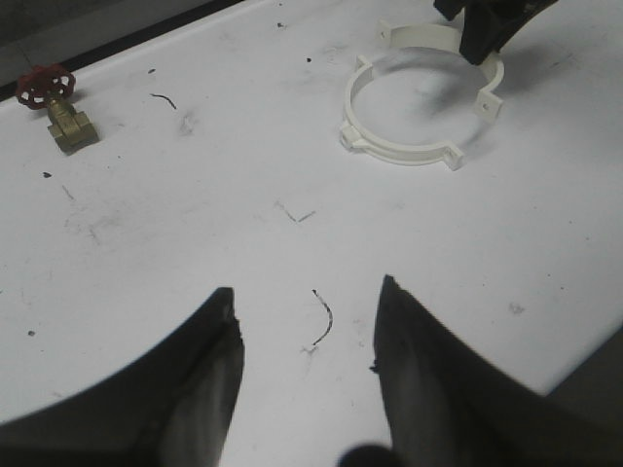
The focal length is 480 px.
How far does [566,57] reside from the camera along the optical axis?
0.497m

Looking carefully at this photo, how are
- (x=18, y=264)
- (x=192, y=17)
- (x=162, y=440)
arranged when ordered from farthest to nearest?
(x=192, y=17) → (x=18, y=264) → (x=162, y=440)

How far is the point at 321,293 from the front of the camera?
0.360 m

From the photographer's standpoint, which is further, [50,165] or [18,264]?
[50,165]

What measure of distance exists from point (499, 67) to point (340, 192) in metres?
0.174

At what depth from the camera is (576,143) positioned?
17.15 inches

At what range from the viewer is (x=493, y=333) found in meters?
0.342

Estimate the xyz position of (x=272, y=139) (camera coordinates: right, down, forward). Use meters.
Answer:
(-0.037, -0.067, 0.441)

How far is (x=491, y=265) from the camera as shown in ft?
1.217

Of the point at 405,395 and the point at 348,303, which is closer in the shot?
the point at 405,395

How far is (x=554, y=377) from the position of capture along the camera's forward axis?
32.6 centimetres

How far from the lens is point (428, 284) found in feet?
1.191

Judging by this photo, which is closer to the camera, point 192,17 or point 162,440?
point 162,440

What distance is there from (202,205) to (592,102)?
38.0 cm

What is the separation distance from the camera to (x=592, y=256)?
0.375 meters

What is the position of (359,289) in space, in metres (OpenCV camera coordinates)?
(0.036, 0.059, 0.361)

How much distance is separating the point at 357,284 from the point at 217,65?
0.277 metres

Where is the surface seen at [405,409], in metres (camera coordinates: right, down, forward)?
(0.019, 0.041, 0.100)

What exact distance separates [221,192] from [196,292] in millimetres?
92

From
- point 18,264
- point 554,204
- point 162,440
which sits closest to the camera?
point 162,440

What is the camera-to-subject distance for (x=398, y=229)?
38.9 cm

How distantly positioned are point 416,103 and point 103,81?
0.310 m

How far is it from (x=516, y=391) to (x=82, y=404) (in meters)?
0.065
